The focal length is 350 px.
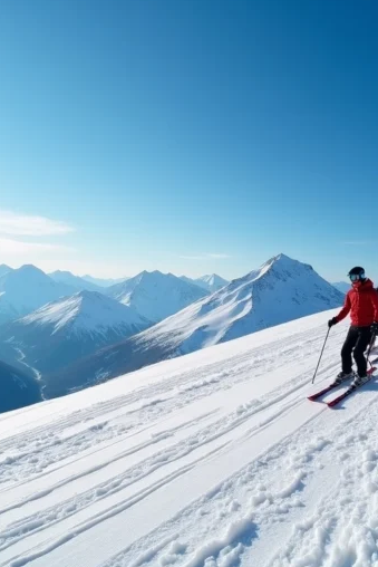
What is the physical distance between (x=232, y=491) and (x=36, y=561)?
2.37 meters

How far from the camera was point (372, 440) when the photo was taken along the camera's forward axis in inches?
214

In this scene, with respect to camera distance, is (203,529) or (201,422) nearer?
(203,529)

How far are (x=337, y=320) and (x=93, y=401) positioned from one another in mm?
7497

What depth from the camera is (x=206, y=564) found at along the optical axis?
11.0 feet

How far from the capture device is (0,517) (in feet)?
14.2

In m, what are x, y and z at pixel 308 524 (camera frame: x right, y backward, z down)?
(1.31, -3.75, 2.65)

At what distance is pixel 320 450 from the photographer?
5.32 meters

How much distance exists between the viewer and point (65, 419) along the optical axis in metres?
8.51

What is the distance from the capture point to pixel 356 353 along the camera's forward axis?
846 centimetres

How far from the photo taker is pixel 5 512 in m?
4.43

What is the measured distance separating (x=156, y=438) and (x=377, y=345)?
8910 mm

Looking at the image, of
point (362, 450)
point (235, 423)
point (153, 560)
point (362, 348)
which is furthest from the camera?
point (362, 348)

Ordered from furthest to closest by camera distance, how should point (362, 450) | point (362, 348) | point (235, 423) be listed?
1. point (362, 348)
2. point (235, 423)
3. point (362, 450)

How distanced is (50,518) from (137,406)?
4.60 meters

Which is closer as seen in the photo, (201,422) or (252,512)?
(252,512)

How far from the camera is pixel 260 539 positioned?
360 cm

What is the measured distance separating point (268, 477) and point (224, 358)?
9.72m

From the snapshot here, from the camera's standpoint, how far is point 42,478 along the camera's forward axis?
531 cm

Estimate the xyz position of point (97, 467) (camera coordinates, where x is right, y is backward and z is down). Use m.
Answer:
(-1.47, -5.47, 2.96)

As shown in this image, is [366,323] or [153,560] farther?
[366,323]

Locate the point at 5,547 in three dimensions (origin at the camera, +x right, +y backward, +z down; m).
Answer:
(-2.06, -3.75, 2.96)

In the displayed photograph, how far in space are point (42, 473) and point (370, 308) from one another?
25.8 ft
